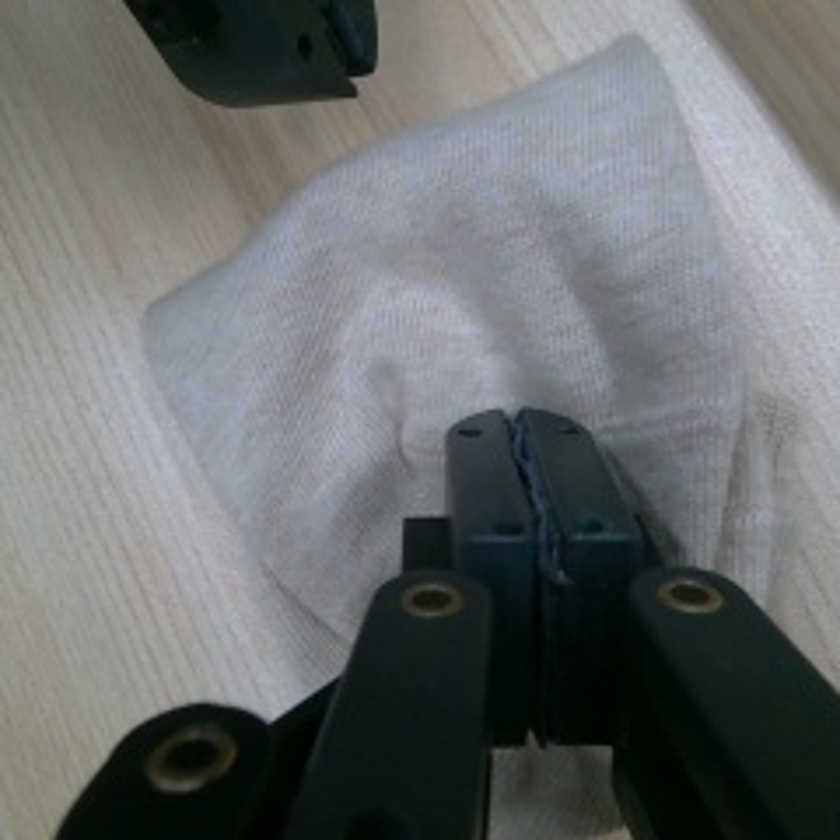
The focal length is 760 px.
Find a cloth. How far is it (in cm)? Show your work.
Location: (488, 271)
Edge pixels: (230, 504), (730, 304)
Apparent size = sqrt((730 - 230)**2 + (504 - 304)**2) = 539 px
Physical size ~ 7.2 cm
Depth = focal length * physical size / apparent size = 760 * 7.2 / 539 = 10.2 cm
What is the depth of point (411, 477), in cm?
10.4
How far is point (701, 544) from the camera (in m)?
0.096
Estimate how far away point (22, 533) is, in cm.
13.1
